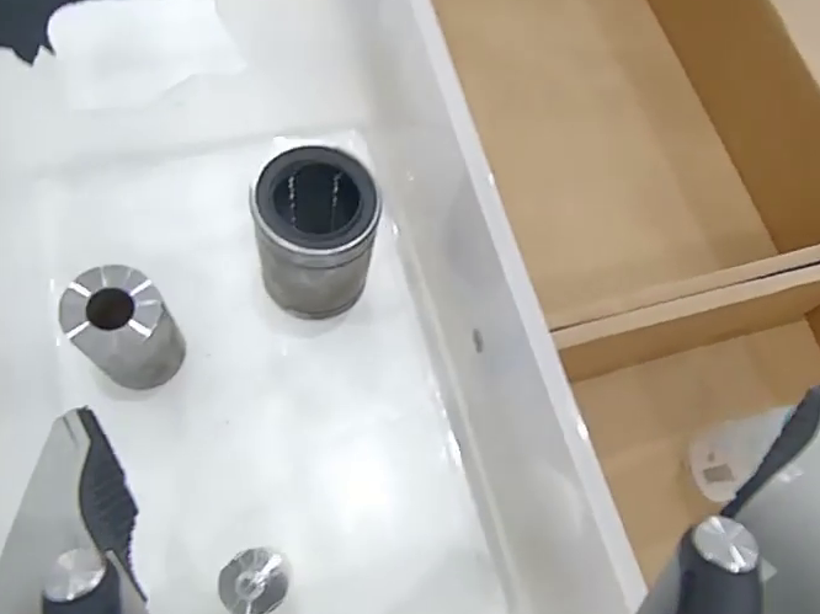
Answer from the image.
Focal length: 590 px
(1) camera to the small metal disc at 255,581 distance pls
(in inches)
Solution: 8.1 inches
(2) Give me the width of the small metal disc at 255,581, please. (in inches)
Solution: 1.0 inches
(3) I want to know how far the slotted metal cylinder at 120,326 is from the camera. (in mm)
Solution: 239 millimetres
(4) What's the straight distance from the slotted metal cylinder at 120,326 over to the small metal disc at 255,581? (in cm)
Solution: 11.6 centimetres
